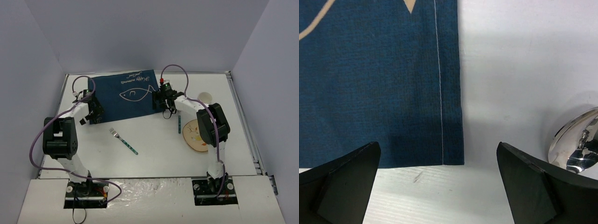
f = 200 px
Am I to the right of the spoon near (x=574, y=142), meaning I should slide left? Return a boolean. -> False
